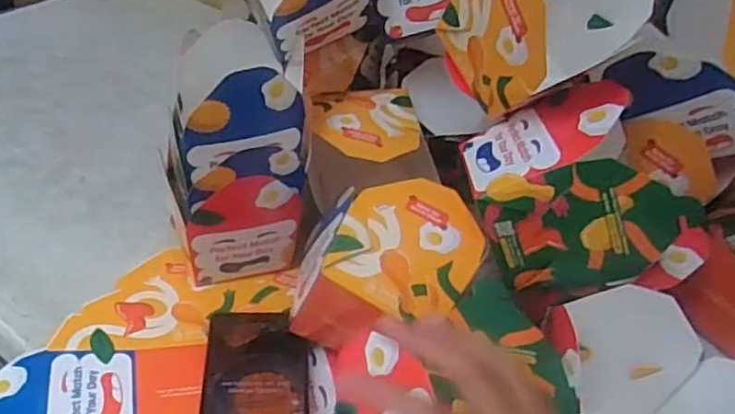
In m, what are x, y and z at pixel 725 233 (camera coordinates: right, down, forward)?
(0.293, 0.022, 0.600)

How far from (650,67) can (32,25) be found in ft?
2.615

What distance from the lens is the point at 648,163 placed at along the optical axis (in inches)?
22.16

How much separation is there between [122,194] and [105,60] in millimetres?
287

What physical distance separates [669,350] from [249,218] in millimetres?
317

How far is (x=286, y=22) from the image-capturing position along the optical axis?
523mm

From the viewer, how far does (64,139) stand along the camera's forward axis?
0.699m

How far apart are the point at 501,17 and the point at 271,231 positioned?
23.8cm

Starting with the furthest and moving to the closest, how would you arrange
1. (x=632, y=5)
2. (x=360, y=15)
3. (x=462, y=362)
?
(x=360, y=15)
(x=632, y=5)
(x=462, y=362)

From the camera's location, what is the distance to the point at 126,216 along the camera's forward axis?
616 mm

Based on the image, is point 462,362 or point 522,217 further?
point 522,217

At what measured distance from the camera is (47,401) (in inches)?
17.40

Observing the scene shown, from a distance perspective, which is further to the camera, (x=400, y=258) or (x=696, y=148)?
(x=696, y=148)

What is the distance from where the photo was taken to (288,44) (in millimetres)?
551

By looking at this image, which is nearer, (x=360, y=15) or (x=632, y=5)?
(x=632, y=5)

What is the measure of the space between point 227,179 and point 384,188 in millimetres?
119

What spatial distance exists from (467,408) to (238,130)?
10.64 inches

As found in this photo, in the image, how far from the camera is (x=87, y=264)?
561 millimetres

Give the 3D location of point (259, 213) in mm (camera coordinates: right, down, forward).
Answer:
(-88, 6, 523)

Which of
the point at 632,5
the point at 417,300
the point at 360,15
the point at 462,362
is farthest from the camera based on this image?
the point at 360,15

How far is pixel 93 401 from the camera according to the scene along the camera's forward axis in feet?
1.475

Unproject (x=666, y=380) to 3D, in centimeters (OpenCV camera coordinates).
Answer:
(20.9, 12.4, 50.6)

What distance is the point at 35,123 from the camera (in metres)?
0.717
